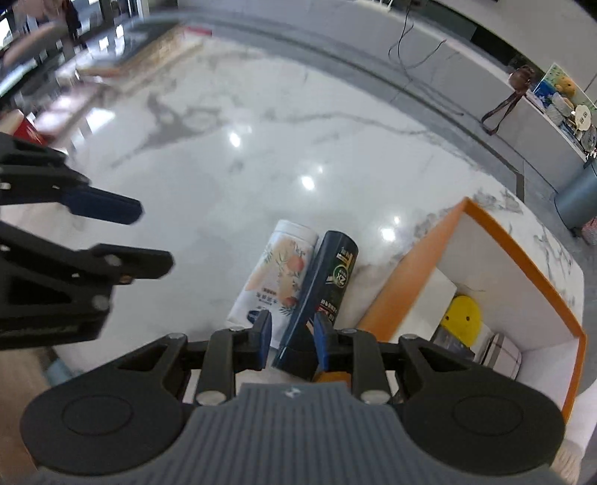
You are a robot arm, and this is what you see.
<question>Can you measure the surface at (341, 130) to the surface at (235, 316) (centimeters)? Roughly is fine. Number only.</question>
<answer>29</answer>
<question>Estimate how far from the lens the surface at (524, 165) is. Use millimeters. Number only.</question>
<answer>1109</answer>
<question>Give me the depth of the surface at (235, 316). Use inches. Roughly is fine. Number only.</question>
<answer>9</answer>
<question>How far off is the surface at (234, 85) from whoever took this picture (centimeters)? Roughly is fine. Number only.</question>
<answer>39</answer>
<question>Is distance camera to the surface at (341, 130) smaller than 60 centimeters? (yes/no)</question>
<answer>Yes.</answer>
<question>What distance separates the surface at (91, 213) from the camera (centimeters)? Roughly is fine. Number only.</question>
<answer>14</answer>
